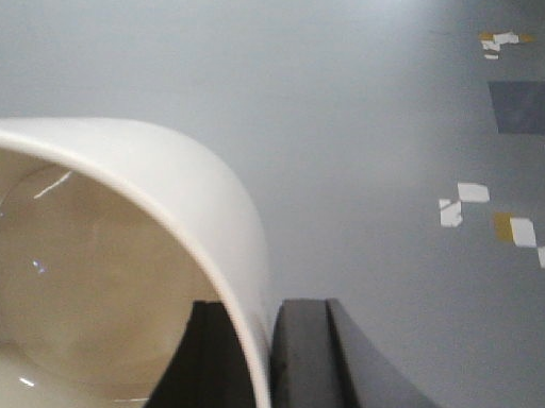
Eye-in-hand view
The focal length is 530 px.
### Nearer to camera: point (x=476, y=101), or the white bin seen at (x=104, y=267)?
The white bin seen at (x=104, y=267).

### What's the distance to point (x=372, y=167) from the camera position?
Roughly 141 centimetres.

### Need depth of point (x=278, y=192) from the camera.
Roughly 139 centimetres.

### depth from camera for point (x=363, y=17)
Roughly 162 centimetres.

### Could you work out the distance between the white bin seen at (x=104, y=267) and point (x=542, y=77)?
Roughly 161 centimetres.

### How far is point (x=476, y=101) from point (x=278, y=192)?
Roughly 62 centimetres.

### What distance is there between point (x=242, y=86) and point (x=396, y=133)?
Roughly 46 centimetres.

